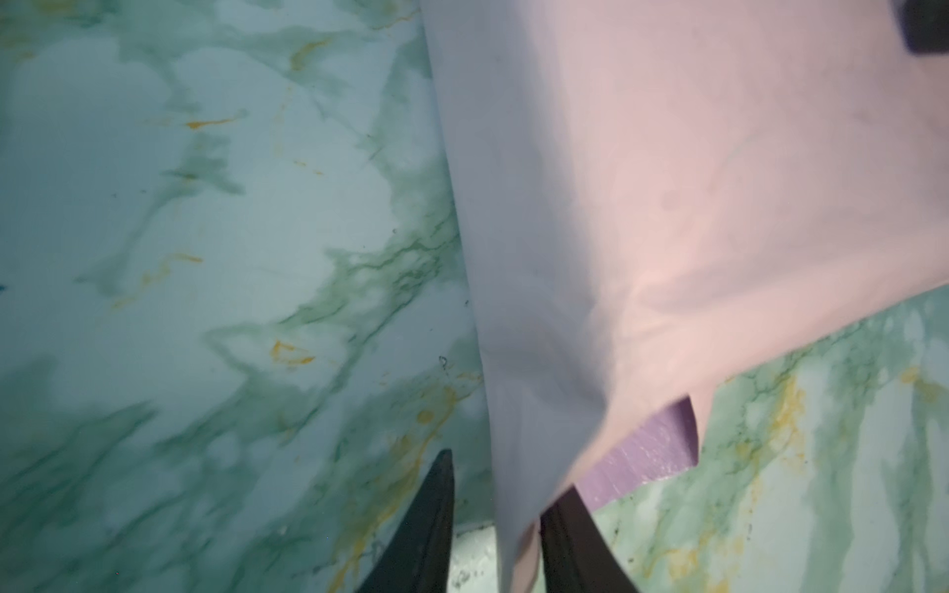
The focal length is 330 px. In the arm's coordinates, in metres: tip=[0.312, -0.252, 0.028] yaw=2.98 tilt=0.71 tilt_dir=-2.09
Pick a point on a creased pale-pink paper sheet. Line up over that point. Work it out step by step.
Creased pale-pink paper sheet: pixel (700, 157)
Where the gripper would land: (474, 446)
Offset right in the image ≈ 0.017 m
Offset up in the image ≈ 0.059 m
Image right, in the arm's axes = (cos(yaw), sin(yaw)) = (cos(2.98), sin(2.98)) = (-0.987, 0.161)
Image up, in the arm's axes = (-sin(yaw), cos(yaw)) = (-0.161, -0.987)
Move = offset right × image right + offset up × image up = 0.017 × (-0.987, 0.161) + 0.059 × (-0.161, -0.987) = (-0.026, -0.055) m
New position = tip + move = (0.312, -0.252) + (-0.026, -0.055) = (0.286, -0.307) m
Length of the move = √((-0.026)² + (-0.055)²) = 0.061 m
Lined up before the move (within 0.02 m)? 0.061 ≥ 0.02, so no
